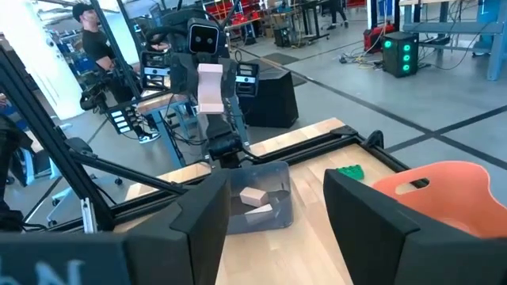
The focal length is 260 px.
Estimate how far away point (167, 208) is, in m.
0.072
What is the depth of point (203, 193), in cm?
8.3
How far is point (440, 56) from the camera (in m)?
3.468
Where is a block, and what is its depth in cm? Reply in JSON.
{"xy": [211, 87], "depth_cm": 39.1}
